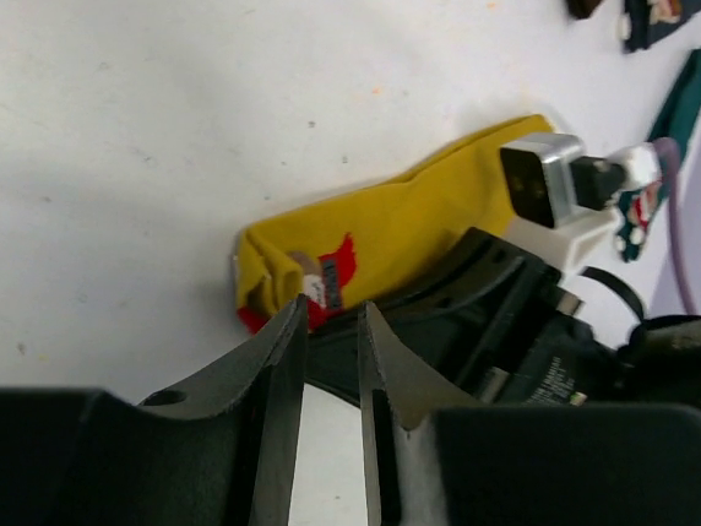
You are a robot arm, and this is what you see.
<question>Distance from camera to the mustard-yellow sock at <433, 213>: does it exceed 10 centimeters? Reply YES or NO.</question>
<answer>YES</answer>
<question>Which one's further back, the spot at pixel <450, 166> or the spot at pixel <168, 281>?</question>
<answer>spot at pixel <450, 166></answer>
<question>Find the distance between the spot at pixel <272, 392> and the mustard-yellow sock at <433, 213>. I need it in centimeters. No need to be exact. Leave out the unit.</question>
<answer>21</answer>
<question>From where this photo was taken, how far away is the spot at pixel <272, 392> (centimeters)? No need to be exact. Leave out the unit.</question>
<answer>8</answer>
